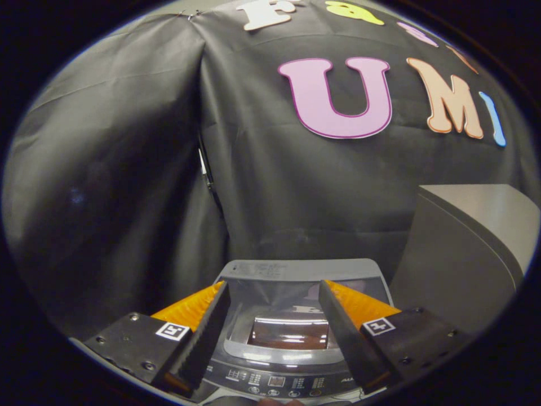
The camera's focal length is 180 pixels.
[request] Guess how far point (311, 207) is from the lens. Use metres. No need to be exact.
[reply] 0.38
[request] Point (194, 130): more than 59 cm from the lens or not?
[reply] no
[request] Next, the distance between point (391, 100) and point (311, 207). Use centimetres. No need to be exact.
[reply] 33
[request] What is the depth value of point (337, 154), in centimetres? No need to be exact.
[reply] 34
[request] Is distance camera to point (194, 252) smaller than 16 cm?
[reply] no
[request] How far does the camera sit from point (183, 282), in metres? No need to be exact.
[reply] 0.36
